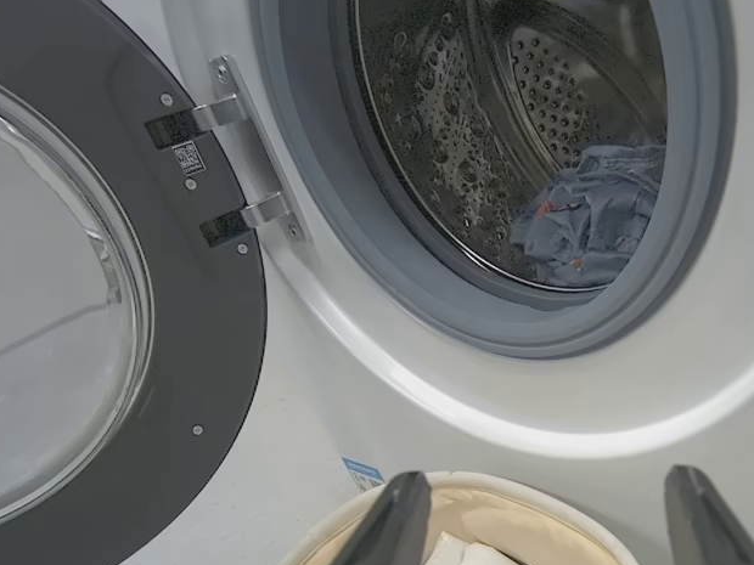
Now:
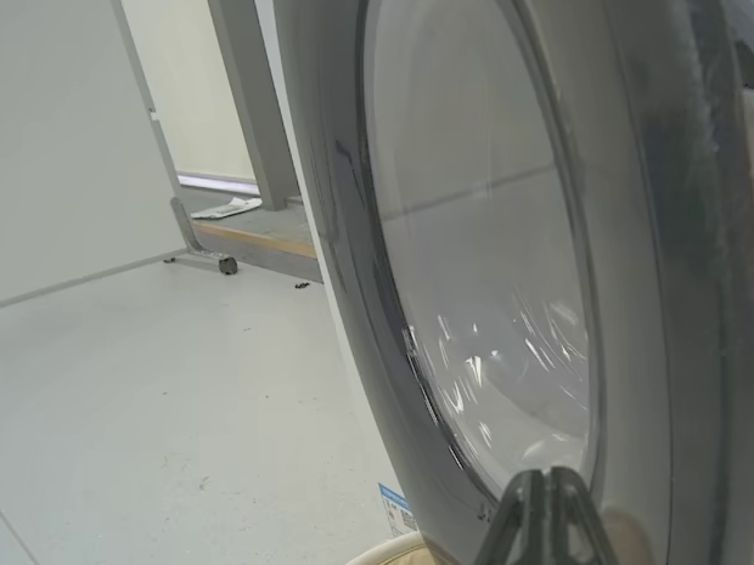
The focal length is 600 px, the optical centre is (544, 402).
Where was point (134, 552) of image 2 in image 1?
out of view
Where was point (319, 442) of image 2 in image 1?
[293, 440]
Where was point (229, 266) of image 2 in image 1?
hidden
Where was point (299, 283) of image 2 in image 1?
hidden
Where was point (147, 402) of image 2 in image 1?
hidden
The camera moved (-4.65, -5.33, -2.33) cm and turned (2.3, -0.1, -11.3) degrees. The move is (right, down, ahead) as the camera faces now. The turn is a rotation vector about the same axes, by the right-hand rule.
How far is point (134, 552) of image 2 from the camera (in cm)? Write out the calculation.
Same point in image 1: out of view, so can't triangulate
Depth ≈ 86.4 cm
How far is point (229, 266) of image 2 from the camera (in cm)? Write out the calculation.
Same point in image 1: hidden, so can't triangulate
Depth ≈ 206.7 cm
